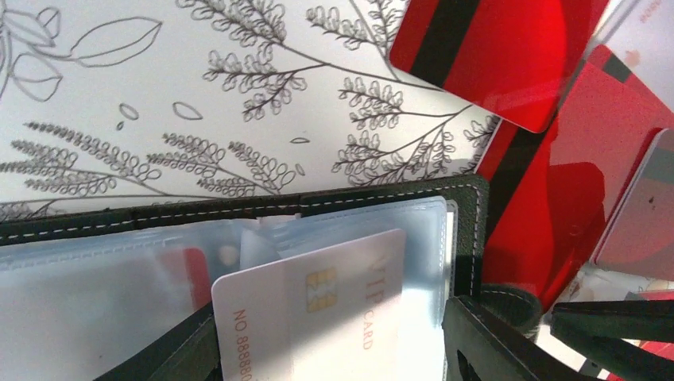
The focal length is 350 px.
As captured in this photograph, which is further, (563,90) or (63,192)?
(563,90)

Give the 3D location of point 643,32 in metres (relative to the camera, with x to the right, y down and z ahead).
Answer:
(0.097, -0.050, 0.109)

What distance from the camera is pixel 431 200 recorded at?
0.106 meters

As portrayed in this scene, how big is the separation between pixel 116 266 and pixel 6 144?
37 mm

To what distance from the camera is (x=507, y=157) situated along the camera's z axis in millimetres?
108

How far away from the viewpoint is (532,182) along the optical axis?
11.3 centimetres

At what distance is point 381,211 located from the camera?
102 millimetres

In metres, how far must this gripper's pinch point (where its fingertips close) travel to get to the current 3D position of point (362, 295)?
0.007

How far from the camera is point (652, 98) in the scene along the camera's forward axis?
0.116m

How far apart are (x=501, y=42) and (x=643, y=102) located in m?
0.062

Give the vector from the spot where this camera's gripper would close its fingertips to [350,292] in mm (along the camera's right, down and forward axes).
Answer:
(1, -5, 2)

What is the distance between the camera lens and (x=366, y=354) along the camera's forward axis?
0.107m

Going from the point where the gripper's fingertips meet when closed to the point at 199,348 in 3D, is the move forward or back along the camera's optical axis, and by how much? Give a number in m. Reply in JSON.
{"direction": "back", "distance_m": 0.028}

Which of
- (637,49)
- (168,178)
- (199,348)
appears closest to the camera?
(199,348)

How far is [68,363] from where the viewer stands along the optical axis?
0.089 meters

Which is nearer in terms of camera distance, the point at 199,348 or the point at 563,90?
the point at 199,348

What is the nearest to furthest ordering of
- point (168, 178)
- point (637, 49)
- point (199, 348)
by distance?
point (199, 348), point (168, 178), point (637, 49)

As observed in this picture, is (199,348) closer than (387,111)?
Yes

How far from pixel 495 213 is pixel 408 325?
4.7 cm

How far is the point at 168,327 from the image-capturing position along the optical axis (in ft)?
0.309

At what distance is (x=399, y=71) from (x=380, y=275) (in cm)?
5.8

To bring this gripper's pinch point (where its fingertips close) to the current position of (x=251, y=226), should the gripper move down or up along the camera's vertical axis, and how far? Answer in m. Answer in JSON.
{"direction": "up", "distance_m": 0.024}

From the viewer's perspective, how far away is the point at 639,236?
0.133 metres

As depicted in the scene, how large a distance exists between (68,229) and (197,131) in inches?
1.57

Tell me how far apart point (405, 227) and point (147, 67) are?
8.1cm

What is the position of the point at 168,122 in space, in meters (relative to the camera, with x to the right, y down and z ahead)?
(-0.042, -0.017, 0.085)

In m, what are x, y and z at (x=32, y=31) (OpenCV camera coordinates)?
(-0.066, -0.034, 0.073)
